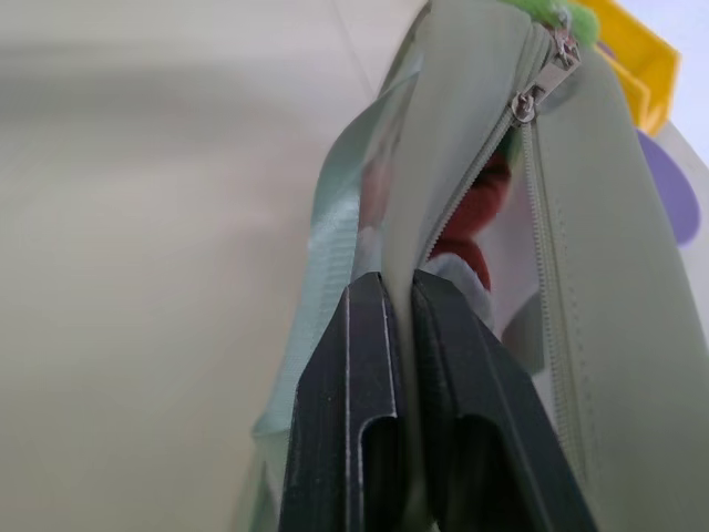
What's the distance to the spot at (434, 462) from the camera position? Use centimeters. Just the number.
6.3
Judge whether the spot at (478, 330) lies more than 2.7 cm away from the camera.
Yes
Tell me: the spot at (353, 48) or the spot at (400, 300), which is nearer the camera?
spot at (400, 300)
